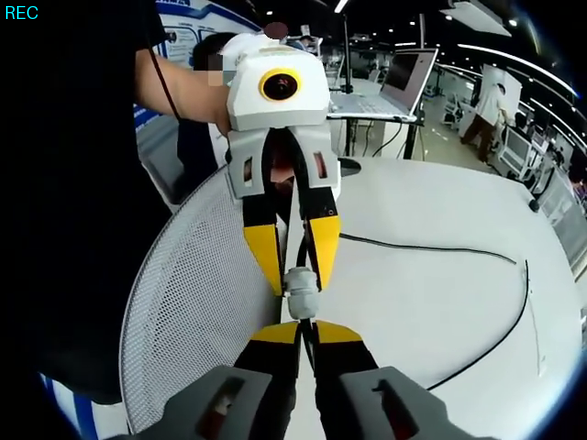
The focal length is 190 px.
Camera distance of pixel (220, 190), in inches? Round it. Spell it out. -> ten inches
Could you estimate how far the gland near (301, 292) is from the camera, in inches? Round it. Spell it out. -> four inches
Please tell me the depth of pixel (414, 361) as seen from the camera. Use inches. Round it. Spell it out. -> eight inches
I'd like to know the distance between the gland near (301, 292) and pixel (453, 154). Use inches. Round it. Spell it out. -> one hundred twenty-six inches
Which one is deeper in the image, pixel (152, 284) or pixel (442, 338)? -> pixel (442, 338)
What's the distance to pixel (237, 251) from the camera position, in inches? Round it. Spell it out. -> eleven inches
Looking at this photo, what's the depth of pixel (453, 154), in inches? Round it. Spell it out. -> eighty-one inches
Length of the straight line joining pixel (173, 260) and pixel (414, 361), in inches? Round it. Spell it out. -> fourteen inches
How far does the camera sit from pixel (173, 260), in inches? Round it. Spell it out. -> seven inches
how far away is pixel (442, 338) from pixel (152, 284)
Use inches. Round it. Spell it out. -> sixteen inches
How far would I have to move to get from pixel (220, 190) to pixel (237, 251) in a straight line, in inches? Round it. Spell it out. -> four inches
